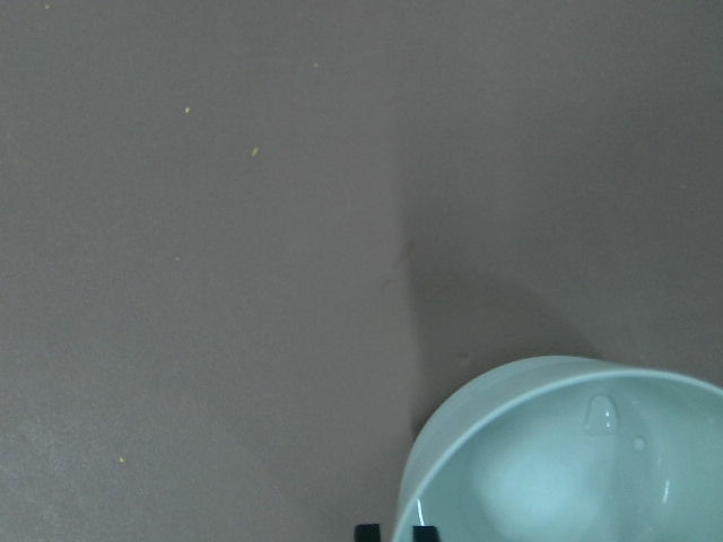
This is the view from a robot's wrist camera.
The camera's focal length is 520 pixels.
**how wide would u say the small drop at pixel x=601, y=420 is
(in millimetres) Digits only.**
11

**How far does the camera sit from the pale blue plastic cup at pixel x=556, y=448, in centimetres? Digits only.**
17.9

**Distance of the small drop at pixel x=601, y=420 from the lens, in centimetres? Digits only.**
17.9

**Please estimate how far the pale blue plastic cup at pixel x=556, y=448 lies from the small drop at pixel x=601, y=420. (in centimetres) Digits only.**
1.8

